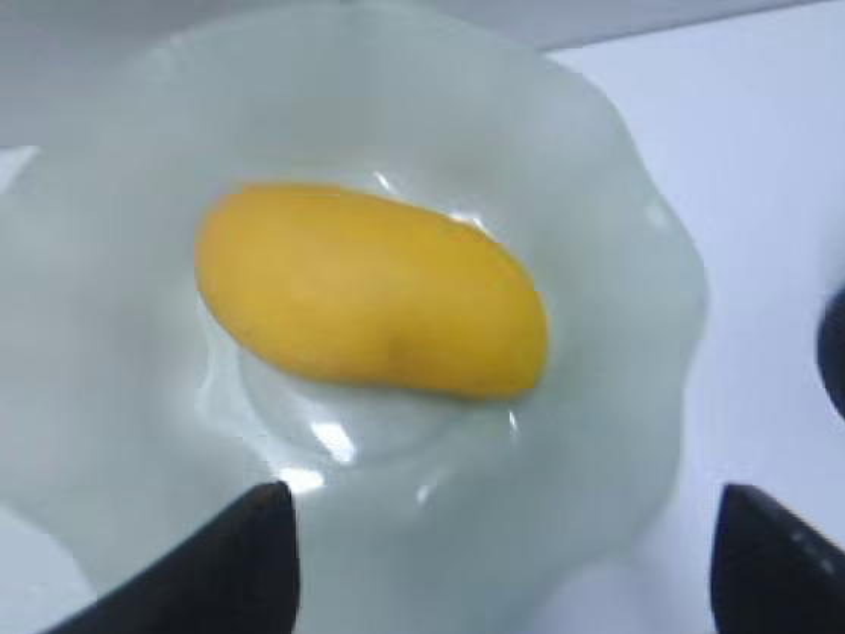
Q: Along the gripper's pointing direction, would the plate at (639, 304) lie beyond a 60mm advance? Reply YES or NO.
A: YES
Q: State the distance between the gripper fingertips and the mango. In mm, please.
A: About 110mm
Q: Is the plate right of the gripper or left of it?
A: Right
